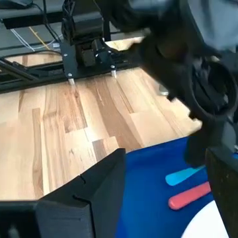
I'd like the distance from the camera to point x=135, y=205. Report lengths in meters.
0.308 meters

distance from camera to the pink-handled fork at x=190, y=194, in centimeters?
30.5 centimeters

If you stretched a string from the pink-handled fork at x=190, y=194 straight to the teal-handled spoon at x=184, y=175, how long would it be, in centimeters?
3.4 centimeters

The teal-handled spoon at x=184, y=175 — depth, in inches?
13.1 inches

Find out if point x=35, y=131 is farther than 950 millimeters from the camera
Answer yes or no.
No

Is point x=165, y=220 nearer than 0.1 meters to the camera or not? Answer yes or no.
No

